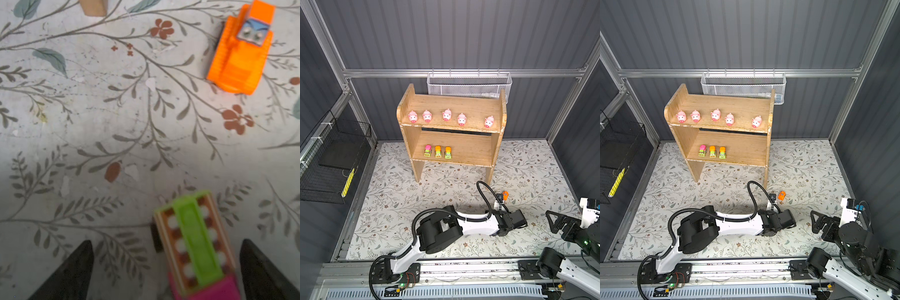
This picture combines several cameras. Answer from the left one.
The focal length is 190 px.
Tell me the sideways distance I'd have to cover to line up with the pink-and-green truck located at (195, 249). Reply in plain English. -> About 0.011 m right.
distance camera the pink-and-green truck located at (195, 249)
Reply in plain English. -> Maybe 0.072 m.
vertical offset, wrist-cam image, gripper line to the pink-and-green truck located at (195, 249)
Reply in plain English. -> Offset is 0.022 m up.
